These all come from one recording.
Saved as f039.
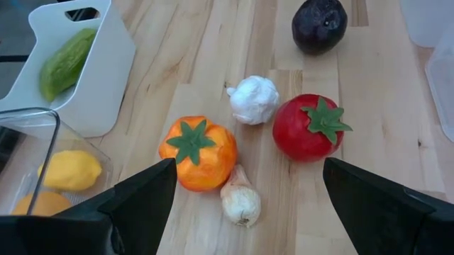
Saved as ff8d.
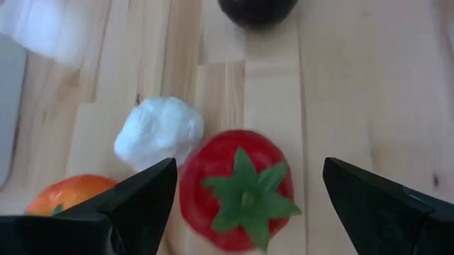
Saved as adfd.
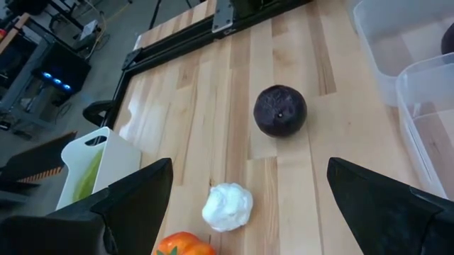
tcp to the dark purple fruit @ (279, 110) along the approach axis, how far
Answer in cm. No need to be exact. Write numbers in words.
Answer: Seventeen centimetres
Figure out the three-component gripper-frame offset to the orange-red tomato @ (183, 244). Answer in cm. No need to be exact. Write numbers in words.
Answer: Six centimetres to the left, fifteen centimetres down, ten centimetres forward
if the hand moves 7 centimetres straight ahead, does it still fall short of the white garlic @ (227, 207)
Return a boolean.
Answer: True
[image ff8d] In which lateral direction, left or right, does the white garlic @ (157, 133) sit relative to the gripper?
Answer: Left
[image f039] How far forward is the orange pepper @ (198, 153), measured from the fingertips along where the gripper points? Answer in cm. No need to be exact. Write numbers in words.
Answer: Ten centimetres
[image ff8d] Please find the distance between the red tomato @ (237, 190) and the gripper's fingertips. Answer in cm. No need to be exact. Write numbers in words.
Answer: One centimetre
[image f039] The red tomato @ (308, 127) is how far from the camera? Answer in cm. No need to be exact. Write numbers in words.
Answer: Twenty centimetres
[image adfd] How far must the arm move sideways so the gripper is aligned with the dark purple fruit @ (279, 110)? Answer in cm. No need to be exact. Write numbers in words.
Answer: Five centimetres to the right
